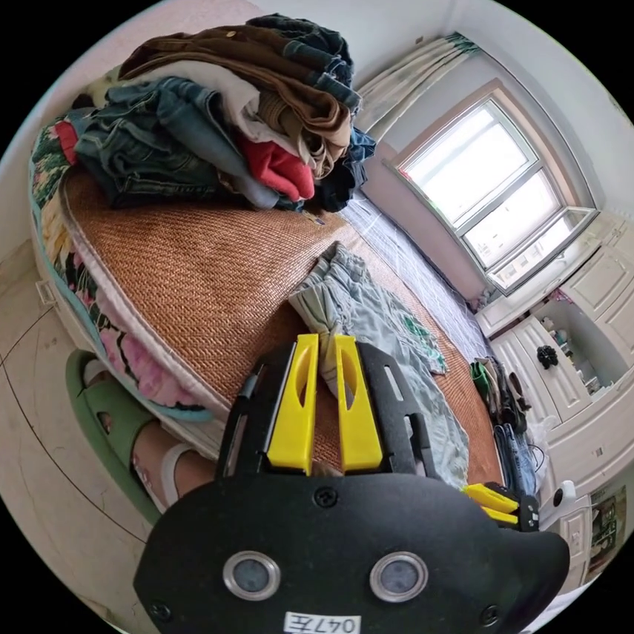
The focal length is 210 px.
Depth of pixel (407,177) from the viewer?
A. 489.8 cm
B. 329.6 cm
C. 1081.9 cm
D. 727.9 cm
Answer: A. 489.8 cm
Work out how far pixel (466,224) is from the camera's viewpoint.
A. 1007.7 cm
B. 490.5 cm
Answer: B. 490.5 cm
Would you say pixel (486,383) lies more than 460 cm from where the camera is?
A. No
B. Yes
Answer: A. No
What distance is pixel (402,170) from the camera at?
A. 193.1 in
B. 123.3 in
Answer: A. 193.1 in
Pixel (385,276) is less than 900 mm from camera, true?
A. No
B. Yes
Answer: A. No
